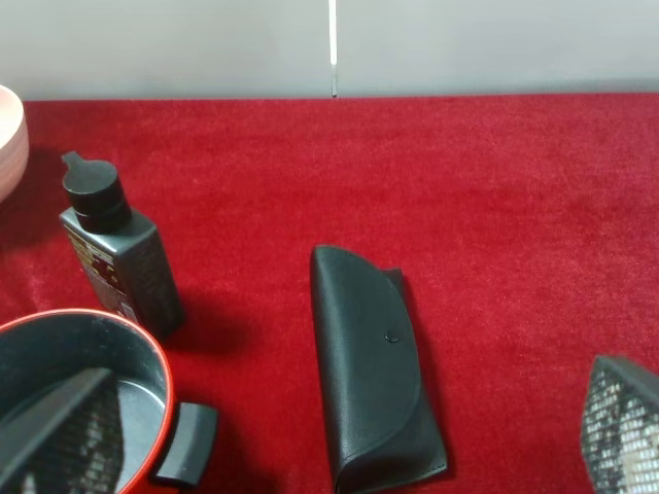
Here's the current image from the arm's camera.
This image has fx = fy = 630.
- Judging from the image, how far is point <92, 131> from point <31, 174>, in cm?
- approximately 7.7 centimeters
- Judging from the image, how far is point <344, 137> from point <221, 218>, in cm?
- approximately 15.7 centimeters
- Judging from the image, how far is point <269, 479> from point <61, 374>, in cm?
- approximately 15.9 centimeters
